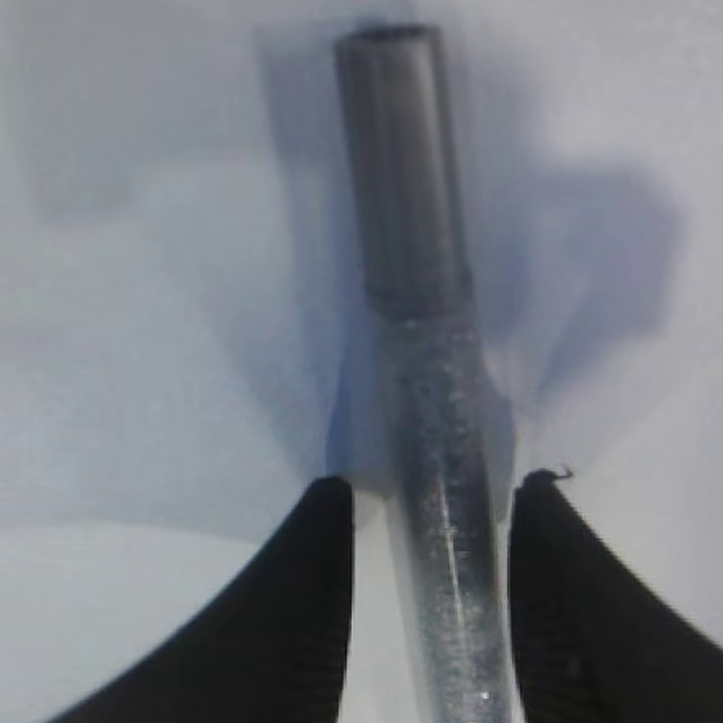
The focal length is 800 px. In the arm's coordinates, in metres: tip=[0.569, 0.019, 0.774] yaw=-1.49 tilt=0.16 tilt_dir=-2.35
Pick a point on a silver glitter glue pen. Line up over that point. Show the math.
Silver glitter glue pen: pixel (426, 434)
Where the gripper would land: (433, 535)
Error right in the image ≈ -0.002 m
Error up in the image ≈ 0.017 m
Image right, in the arm's axes = (cos(yaw), sin(yaw)) = (cos(-1.49), sin(-1.49)) = (0.081, -0.997)
Image up, in the arm's axes = (-sin(yaw), cos(yaw)) = (0.997, 0.081)
Move = error right × image right + error up × image up = -0.002 × (0.081, -0.997) + 0.017 × (0.997, 0.081) = (0.017, 0.003) m
New position = tip + move = (0.569, 0.019) + (0.017, 0.003) = (0.586, 0.022) m
Length of the move = √(0.017² + 0.003²) = 0.017 m
Lined up already (within 0.02 m)? 0.017 < 0.02, so yes
